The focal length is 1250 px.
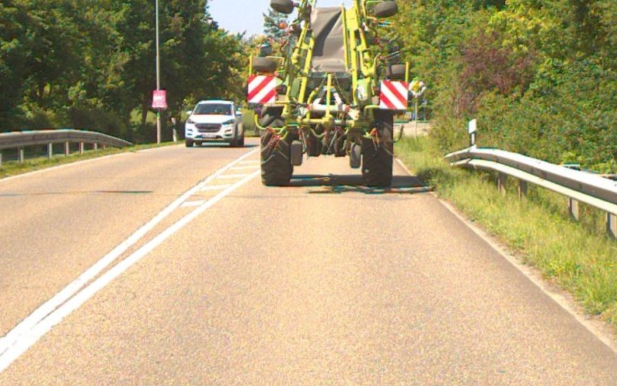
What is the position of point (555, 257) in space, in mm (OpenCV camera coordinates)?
(2131, 525, 10828)

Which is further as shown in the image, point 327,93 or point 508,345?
point 327,93

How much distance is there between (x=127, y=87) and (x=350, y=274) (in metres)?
59.7

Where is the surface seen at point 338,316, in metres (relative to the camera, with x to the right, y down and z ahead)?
(0.20, 0.78, 8.48)

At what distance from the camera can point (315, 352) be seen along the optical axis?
23.7 ft

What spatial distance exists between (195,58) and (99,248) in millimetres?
66471

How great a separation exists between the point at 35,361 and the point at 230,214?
919 cm

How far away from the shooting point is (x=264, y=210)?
667 inches

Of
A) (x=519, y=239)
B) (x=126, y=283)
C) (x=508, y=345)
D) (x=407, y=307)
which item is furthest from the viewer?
(x=519, y=239)

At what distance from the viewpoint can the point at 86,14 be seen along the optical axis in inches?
2470

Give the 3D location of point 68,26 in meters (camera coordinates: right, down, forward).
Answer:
(-11.47, -7.59, 59.79)

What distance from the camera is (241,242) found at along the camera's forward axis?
12962mm

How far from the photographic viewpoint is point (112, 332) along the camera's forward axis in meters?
7.85

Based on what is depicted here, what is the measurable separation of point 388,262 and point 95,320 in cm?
371

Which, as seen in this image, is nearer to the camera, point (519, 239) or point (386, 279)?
point (386, 279)

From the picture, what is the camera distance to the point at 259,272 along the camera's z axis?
10671 millimetres

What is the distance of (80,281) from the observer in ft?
32.9

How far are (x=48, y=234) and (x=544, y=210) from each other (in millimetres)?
5624

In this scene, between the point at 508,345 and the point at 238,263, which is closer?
the point at 508,345

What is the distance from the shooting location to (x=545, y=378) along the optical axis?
21.7 feet

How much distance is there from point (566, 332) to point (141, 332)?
105 inches

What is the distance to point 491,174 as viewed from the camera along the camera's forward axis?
20445 millimetres

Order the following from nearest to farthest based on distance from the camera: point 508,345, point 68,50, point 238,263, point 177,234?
point 508,345, point 238,263, point 177,234, point 68,50
